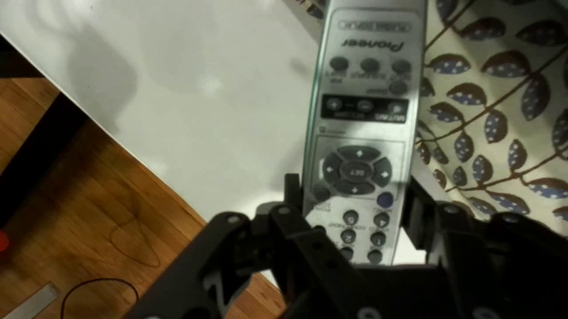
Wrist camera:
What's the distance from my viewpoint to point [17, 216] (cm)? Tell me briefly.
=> The z-distance from the camera to point [17, 216] is 100.7 centimeters.
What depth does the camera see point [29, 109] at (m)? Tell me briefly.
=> Looking through the camera, point [29, 109] is about 0.938 meters away.
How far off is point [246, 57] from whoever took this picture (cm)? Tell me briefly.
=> From the viewpoint of this photo, point [246, 57] is 30.6 centimeters away.
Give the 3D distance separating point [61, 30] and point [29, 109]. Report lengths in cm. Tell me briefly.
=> Straight-line distance, point [61, 30] to point [29, 109]: 80.8 centimeters.
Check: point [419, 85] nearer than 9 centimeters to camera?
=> No.
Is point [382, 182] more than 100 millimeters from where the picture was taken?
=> Yes.
